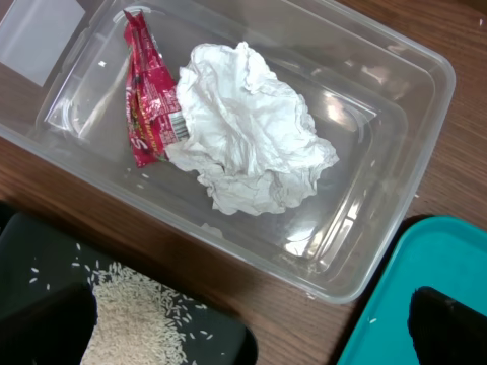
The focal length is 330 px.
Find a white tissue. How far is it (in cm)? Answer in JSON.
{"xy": [256, 152], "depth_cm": 28.7}
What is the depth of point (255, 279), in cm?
31.3
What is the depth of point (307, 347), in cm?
30.7
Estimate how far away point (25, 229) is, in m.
0.311
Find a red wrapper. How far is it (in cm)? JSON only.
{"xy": [154, 117], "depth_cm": 29.7}
